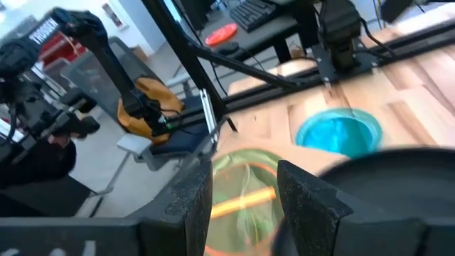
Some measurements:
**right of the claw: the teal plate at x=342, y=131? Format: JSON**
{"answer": true}

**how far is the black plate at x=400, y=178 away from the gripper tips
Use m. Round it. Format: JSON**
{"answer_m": 0.15}

